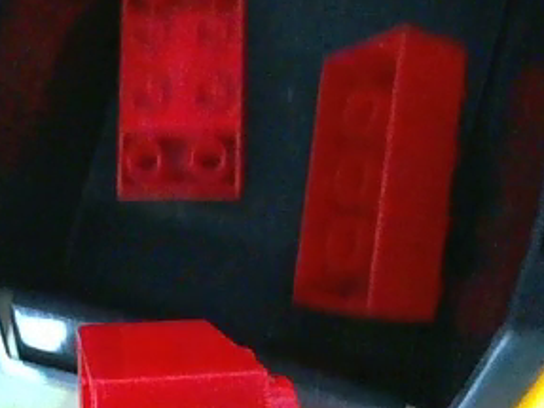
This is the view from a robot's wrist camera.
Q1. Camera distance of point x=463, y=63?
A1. Approx. 17.7 cm

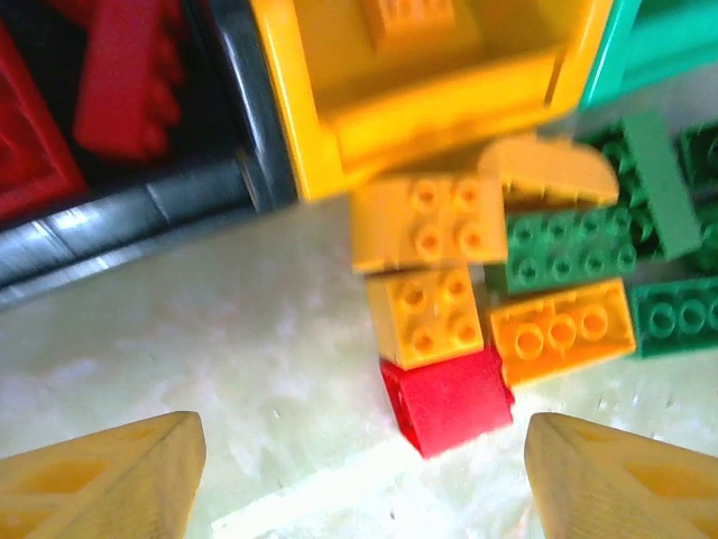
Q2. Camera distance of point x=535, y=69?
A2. Approx. 16.4 cm

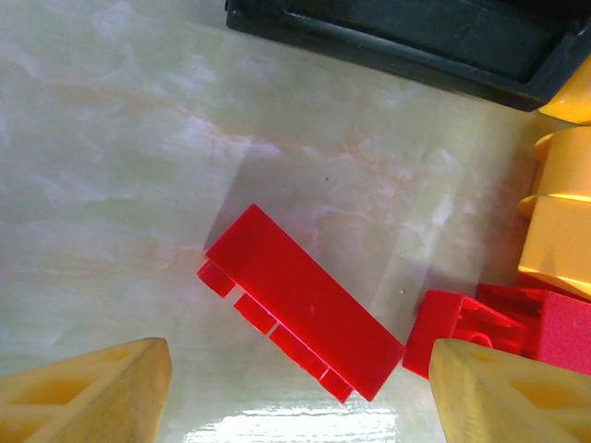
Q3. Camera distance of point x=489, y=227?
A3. Approx. 16.1 cm

